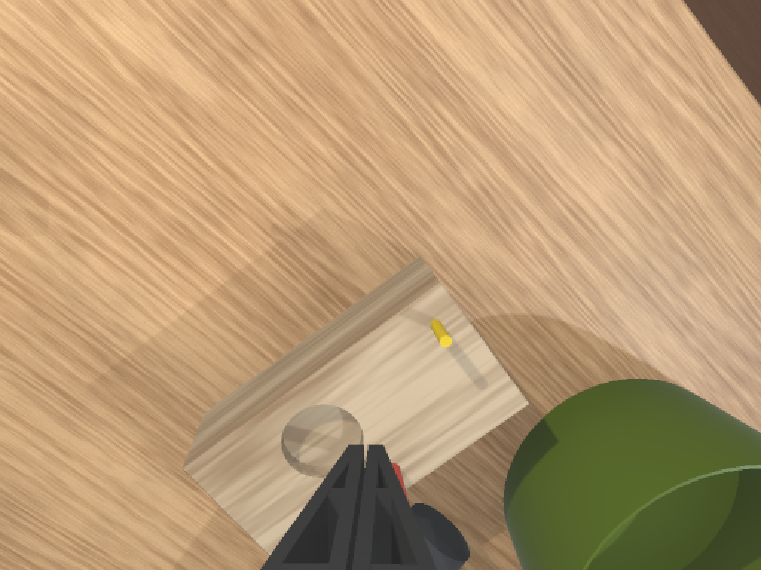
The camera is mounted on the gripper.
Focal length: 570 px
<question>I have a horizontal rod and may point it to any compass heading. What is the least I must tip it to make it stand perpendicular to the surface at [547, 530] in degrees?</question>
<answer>2°</answer>
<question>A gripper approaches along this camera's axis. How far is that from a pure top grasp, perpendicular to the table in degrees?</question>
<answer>17°</answer>
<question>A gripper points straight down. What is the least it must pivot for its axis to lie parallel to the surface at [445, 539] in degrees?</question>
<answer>0°</answer>
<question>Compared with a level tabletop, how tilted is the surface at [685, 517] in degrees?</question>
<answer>0°</answer>
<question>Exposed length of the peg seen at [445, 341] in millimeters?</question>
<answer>17 millimetres</answer>
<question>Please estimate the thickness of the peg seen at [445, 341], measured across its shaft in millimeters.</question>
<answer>4 millimetres</answer>
